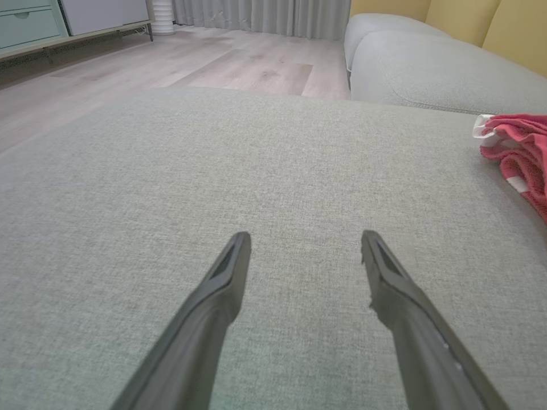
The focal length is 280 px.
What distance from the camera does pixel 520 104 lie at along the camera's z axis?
0.52 m

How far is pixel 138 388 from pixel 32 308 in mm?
136

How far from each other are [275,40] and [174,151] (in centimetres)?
317.8

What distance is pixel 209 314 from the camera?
0.07 m

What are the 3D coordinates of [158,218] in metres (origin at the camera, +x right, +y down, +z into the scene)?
(-0.075, 0.009, 0.191)

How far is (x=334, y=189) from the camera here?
208 mm

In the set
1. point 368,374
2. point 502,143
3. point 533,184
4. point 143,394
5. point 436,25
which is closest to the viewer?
point 143,394

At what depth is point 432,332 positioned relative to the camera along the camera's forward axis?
0.195ft

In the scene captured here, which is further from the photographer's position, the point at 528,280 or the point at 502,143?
the point at 502,143

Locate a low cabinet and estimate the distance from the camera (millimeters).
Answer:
(3, 28), 1460 millimeters

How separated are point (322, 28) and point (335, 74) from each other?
5.492 feet

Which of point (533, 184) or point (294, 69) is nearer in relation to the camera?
point (533, 184)

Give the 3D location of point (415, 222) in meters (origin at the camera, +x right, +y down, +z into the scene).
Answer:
(0.096, 0.012, 0.181)

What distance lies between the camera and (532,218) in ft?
0.59

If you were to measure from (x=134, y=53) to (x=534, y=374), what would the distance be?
2.70m

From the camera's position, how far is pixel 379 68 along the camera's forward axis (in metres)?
0.79

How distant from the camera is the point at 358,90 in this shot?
1029 millimetres

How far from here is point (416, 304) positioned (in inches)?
2.65
